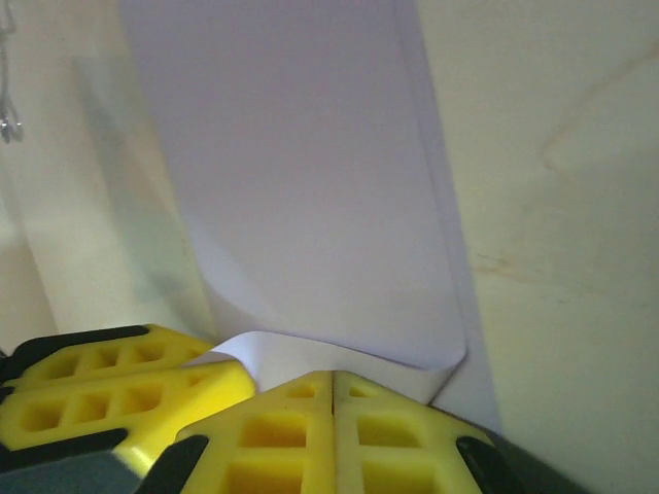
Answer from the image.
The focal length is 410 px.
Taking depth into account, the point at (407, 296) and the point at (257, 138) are 50 millimetres apart.
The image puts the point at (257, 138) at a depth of 92 millimetres.
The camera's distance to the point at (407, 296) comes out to 72 millimetres.
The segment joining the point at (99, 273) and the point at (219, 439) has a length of 242 millimetres.
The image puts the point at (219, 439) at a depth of 63 millimetres.
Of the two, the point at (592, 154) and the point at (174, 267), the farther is the point at (174, 267).
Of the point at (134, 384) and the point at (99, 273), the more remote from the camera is the point at (99, 273).
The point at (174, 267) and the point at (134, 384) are 53 millimetres apart.
